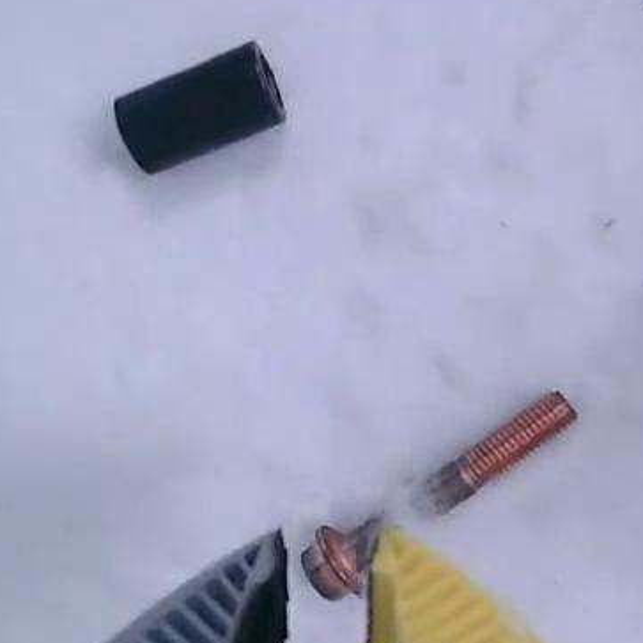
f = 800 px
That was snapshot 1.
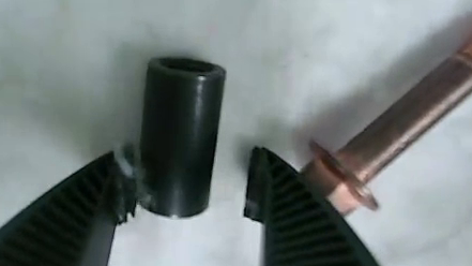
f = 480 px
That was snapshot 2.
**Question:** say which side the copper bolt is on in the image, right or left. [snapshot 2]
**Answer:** Right

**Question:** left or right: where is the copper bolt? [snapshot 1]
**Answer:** Right

